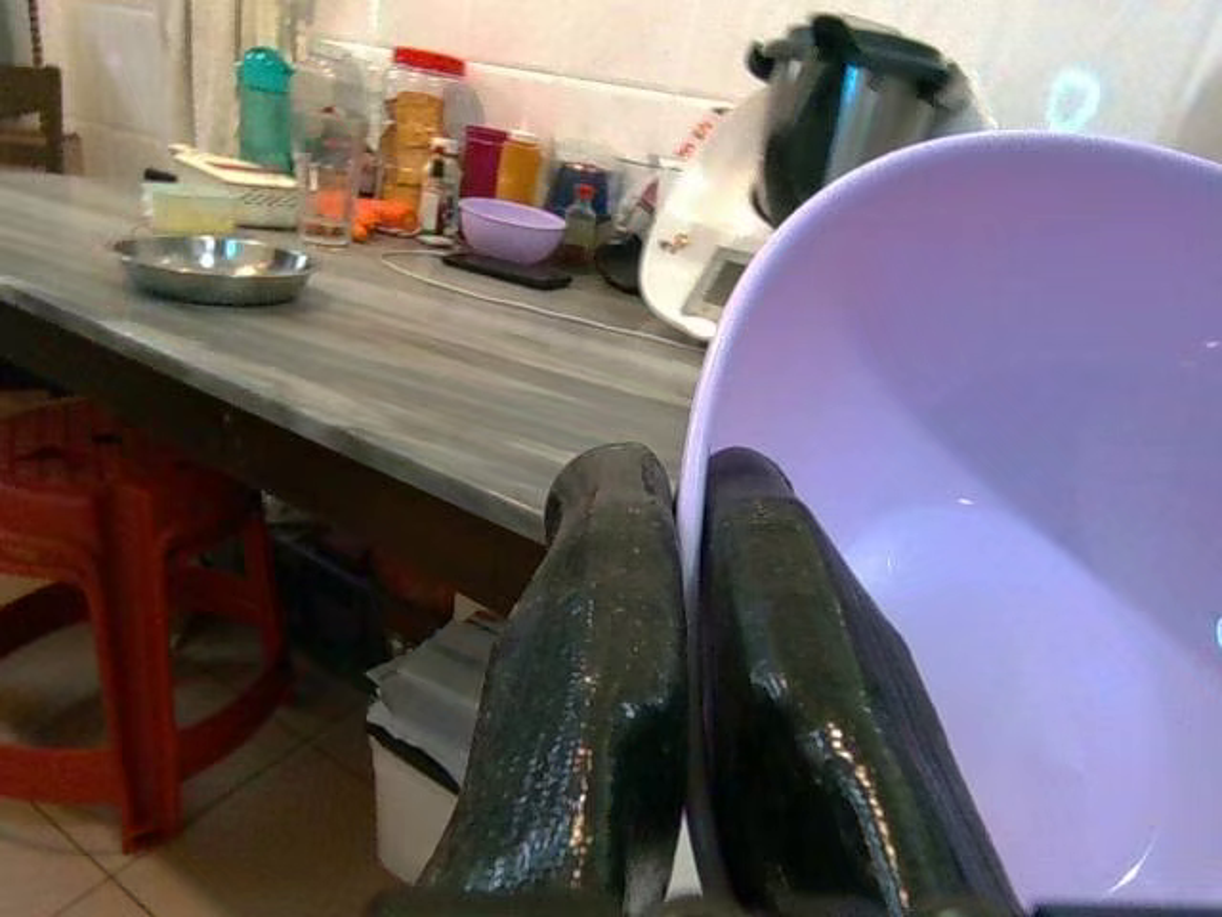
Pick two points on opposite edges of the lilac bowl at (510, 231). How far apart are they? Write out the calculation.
Physical size ≈ 12.4 cm
Opposite edges: (461, 219), (557, 243)
Size in the image = sqrt((557 - 461)^2 + (243 - 219)^2) = 99 px
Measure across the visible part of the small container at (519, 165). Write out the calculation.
Physical size ≈ 9.2 cm
Opposite edges: (513, 201), (526, 132)
Size in the image = sqrt((526 - 513)^2 + (201 - 132)^2) = 70 px
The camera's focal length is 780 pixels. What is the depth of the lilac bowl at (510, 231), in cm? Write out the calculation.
Distance = focal length * physical size / size in the image = 780 * 12.4 / 99 = 97.7 cm
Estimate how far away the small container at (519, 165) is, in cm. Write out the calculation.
Distance = focal length * physical size / size in the image = 780 * 9.2 / 70 = 102.5 cm
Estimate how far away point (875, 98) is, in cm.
69.1
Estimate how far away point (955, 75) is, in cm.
68.3
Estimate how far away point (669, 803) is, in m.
0.062
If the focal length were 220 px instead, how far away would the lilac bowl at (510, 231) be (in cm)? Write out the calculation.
Distance = focal length * physical size / size in the image = 220 * 12.4 / 99 = 27.6 cm
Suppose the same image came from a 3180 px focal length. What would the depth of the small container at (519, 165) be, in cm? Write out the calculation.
Distance = focal length * physical size / size in the image = 3180 * 9.2 / 70 = 417.9 cm
